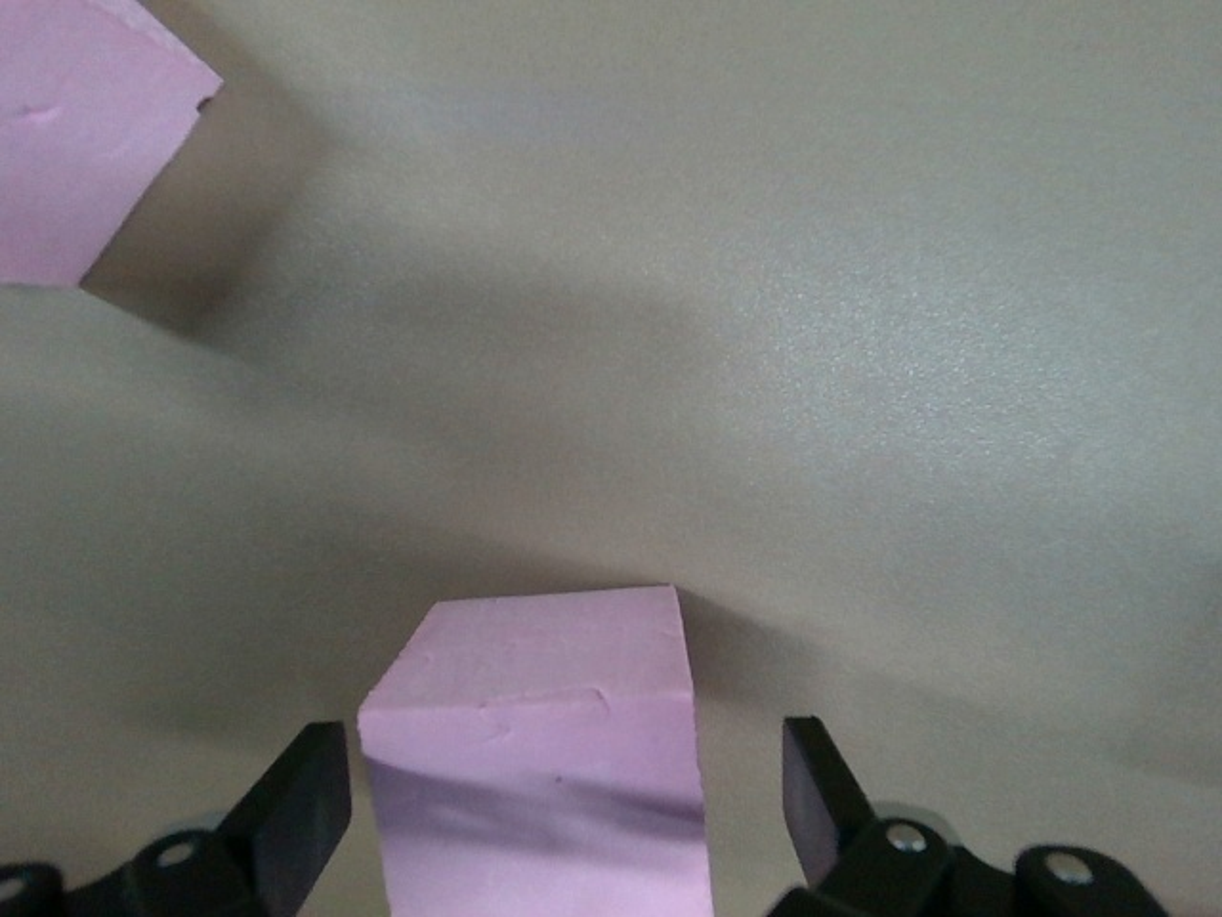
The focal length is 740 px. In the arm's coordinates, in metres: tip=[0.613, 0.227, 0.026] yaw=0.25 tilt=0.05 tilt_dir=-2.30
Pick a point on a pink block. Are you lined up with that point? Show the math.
Pink block: at (527, 730)
Going straight down, the gripper lands at: (566, 730)
Error right in the image ≈ -0.004 m
Error up in the image ≈ 0.016 m
Image right, in the arm's axes = (cos(yaw), sin(yaw)) = (cos(0.25), sin(0.25)) = (0.969, 0.247)
Image up, in the arm's axes = (-sin(yaw), cos(yaw)) = (-0.247, 0.969)
Move = error right × image right + error up × image up = -0.004 × (0.969, 0.247) + 0.016 × (-0.247, 0.969) = (-0.008, 0.015) m
Target = tip + move = (0.613, 0.227) + (-0.008, 0.015) = (0.605, 0.242) m
Length of the move = √((-0.008)² + 0.015²) = 0.017 m
Lined up (within 0.02 m)? 0.017 < 0.02, so yes
